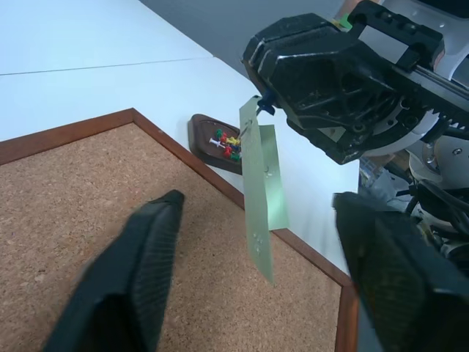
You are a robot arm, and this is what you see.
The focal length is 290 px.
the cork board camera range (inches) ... 7.4
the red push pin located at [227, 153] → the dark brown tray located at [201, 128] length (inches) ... 2.0
